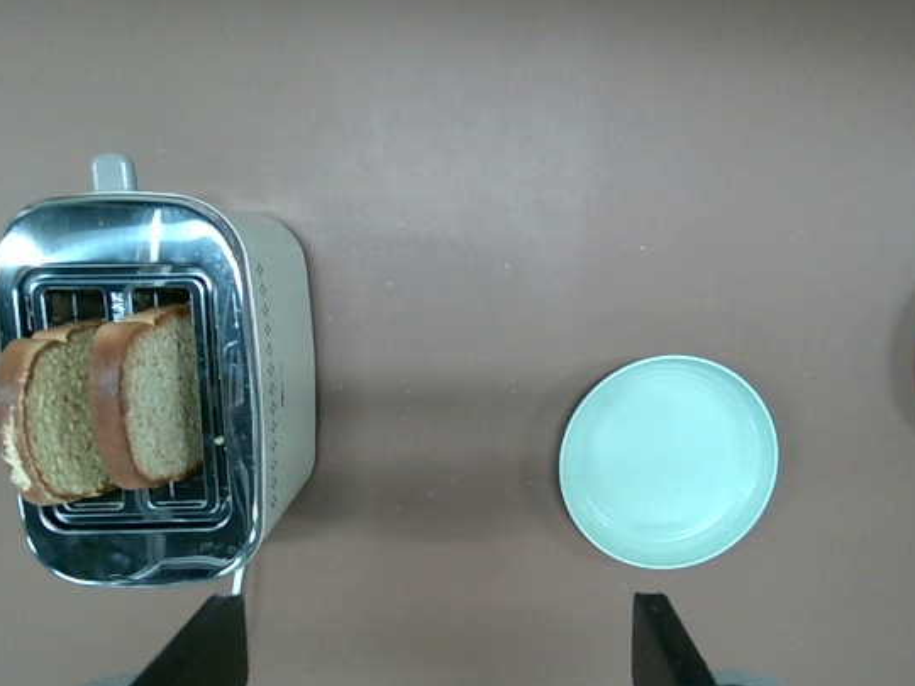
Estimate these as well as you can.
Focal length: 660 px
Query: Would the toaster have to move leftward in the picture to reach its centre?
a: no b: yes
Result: a: no
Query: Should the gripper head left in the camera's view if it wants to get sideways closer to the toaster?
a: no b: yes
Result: b: yes
